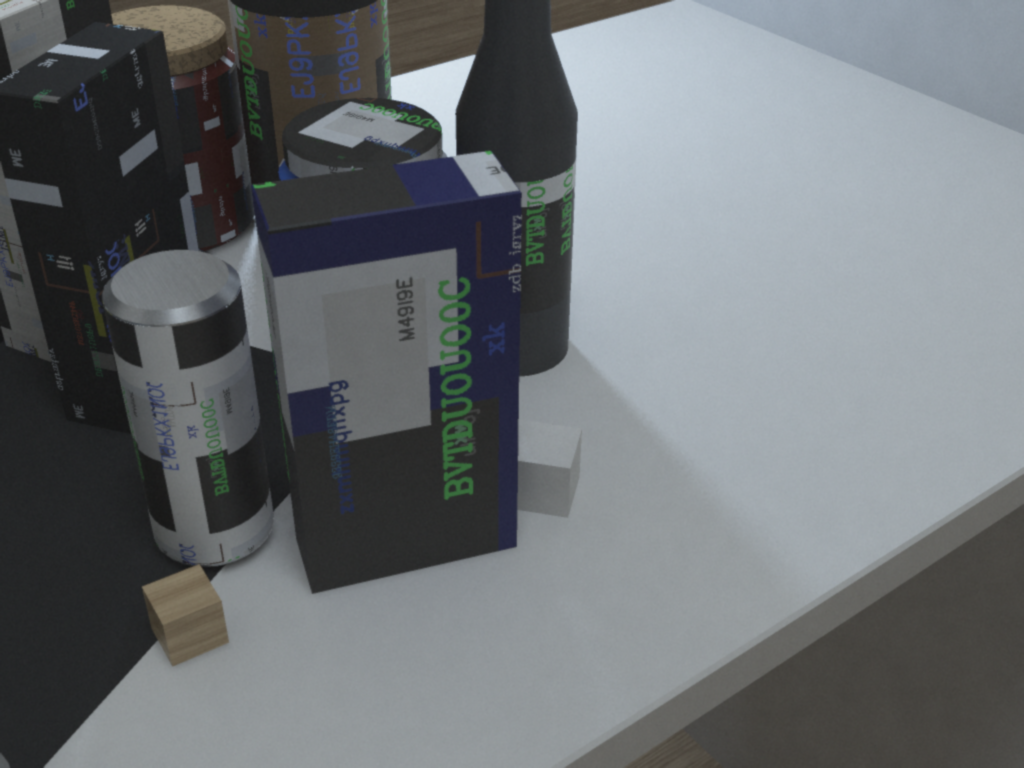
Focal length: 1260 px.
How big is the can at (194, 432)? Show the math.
Real size: about 13.9 cm
Endpoints: (164, 251), (217, 565)
Size in the image = sqrt((217 - 164)^2 + (565 - 251)^2) = 318 px
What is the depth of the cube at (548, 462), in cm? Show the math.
Real size: about 4.1 cm
Endpoints: (546, 513), (550, 424)
Size in the image = sqrt((550 - 546)^2 + (513 - 424)^2) = 89 px
Distance = focal length * real size / size in the image = 1260 * 4.1 / 89 = 58.0 cm
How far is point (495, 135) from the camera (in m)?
0.59
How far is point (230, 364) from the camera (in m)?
0.50
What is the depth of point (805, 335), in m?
0.70
